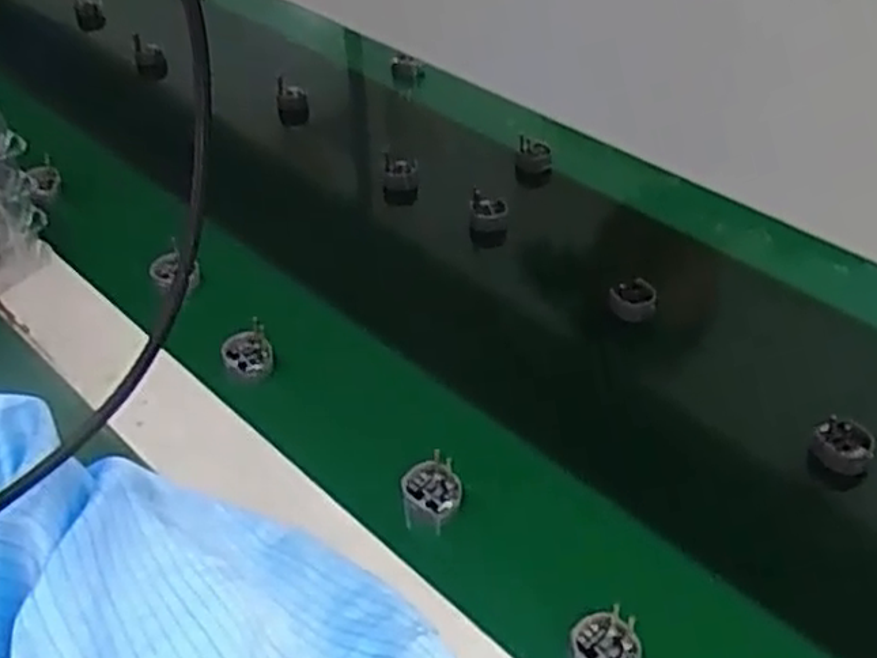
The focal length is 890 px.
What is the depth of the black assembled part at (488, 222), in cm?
62.4
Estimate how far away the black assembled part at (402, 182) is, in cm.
66.9
